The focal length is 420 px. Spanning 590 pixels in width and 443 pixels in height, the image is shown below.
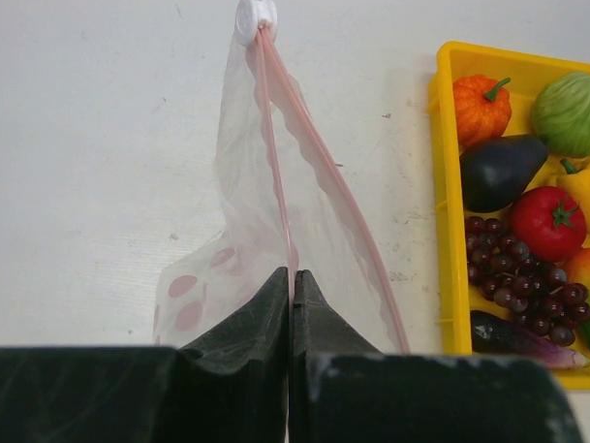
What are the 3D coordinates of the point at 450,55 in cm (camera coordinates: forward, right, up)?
(47.1, 17.8, 18.8)

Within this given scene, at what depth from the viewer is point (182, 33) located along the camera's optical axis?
1.593ft

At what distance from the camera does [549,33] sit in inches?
22.74

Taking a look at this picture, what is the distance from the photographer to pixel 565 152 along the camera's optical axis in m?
0.481

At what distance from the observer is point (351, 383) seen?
3.1cm

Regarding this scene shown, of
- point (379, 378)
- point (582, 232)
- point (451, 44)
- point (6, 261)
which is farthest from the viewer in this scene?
point (451, 44)

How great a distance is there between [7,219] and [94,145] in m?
0.106

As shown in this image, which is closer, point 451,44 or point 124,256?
point 124,256

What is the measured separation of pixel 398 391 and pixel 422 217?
465 mm

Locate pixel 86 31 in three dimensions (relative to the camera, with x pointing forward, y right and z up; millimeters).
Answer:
(467, -228, 208)

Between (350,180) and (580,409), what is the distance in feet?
1.180

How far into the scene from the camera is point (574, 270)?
1.420 feet

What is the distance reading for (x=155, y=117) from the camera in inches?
17.89

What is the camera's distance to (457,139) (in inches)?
18.65

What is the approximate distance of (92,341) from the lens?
1.276ft

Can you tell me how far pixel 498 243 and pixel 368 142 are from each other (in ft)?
0.594

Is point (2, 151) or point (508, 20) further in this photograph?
point (508, 20)

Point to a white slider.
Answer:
[253,17]
